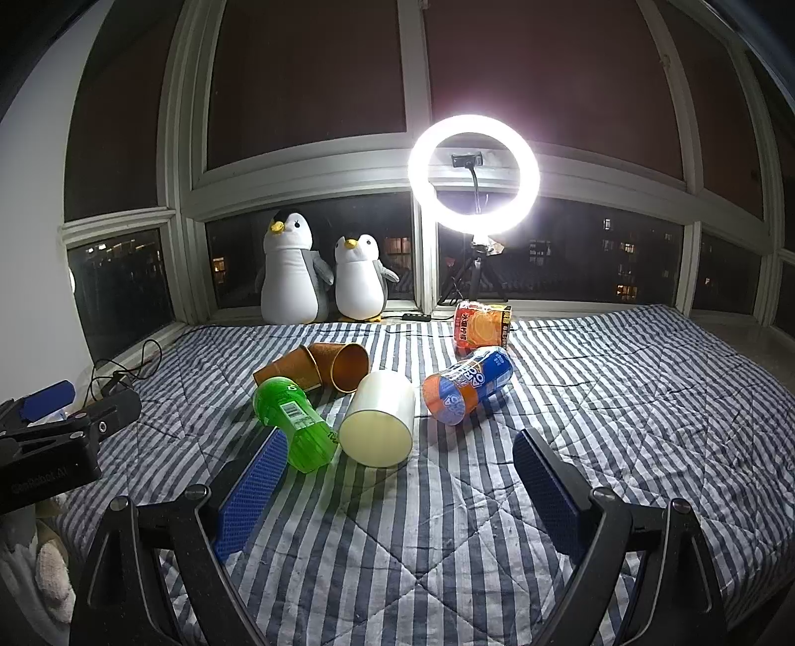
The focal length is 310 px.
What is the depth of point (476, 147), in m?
0.591
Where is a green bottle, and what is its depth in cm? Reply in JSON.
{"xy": [282, 404], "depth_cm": 31.6}
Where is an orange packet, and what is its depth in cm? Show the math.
Pixel: (478, 326)
Opposite edges: (453, 326), (508, 331)
Apparent span = sqrt((508 - 453)^2 + (331 - 326)^2) = 55 px
True span ≈ 9.7 cm
Distance from the camera = focal length * true span / apparent span = 310 * 9.7 / 55 = 54.7 cm
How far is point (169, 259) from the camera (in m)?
0.725
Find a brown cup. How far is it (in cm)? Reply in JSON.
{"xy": [343, 364], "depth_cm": 45.3}
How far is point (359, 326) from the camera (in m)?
0.671
